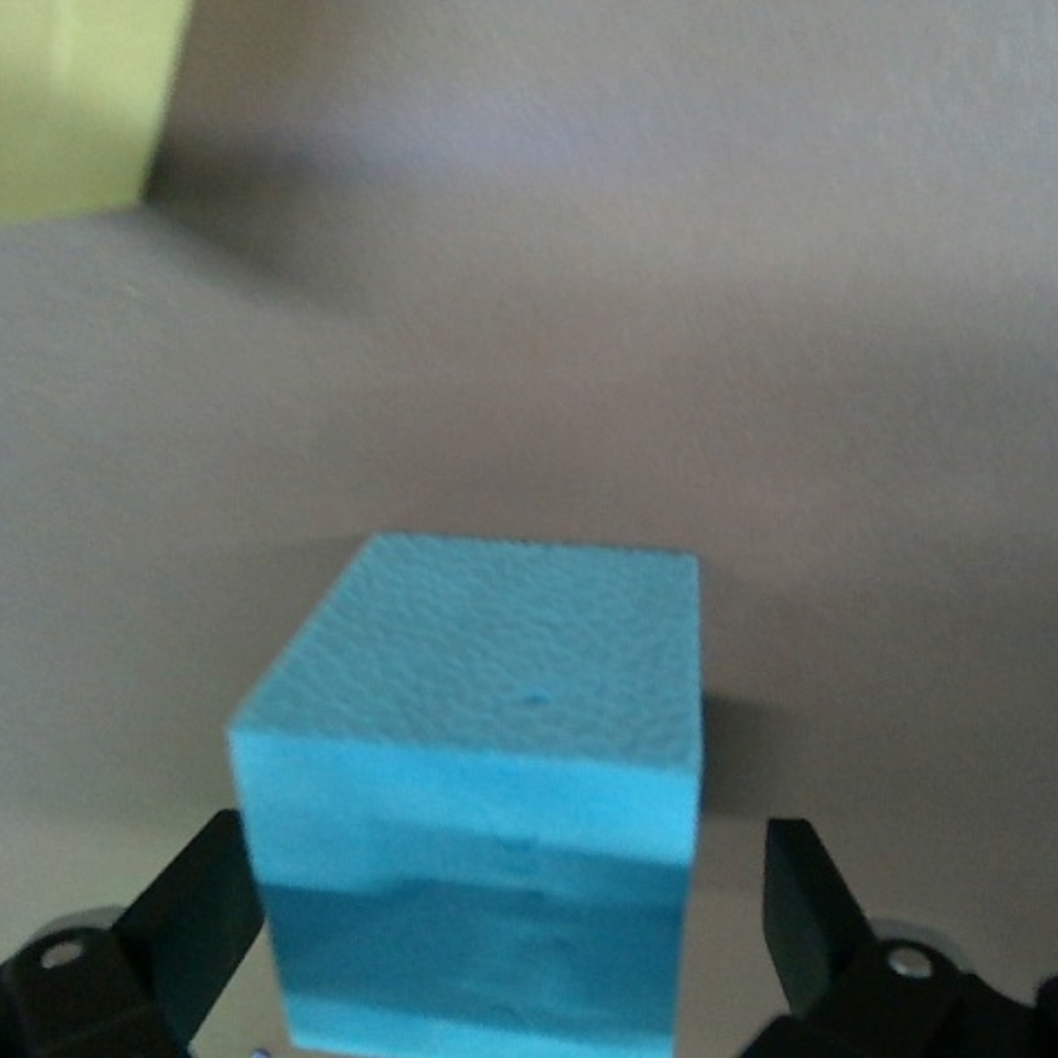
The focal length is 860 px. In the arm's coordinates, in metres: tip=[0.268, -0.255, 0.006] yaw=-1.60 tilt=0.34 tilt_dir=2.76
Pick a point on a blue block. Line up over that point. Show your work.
Blue block: at (474, 774)
Where the gripper would land: (530, 799)
Offset right in the image ≈ 0.006 m (measured parallel to the ground, though from here the point appears left of the landing spot)
Offset up in the image ≈ 0.057 m
Image right, in the arm's axes = (cos(yaw), sin(yaw)) = (cos(-1.60), sin(-1.60)) = (-0.029, -1.000)
Image up, in the arm's axes = (-sin(yaw), cos(yaw)) = (1.000, -0.029)
Move = offset right * image right + offset up * image up = 0.006 * (-0.029, -1.000) + 0.057 * (1.000, -0.029) = (0.057, -0.008) m
Target = tip + move = (0.268, -0.255) + (0.057, -0.008) = (0.325, -0.263) m
Distance to move = sqrt(0.057^2 + (-0.008)^2) = 0.058 m
Lined up before moving (within 0.02 m)? 0.058 >= 0.02, so no
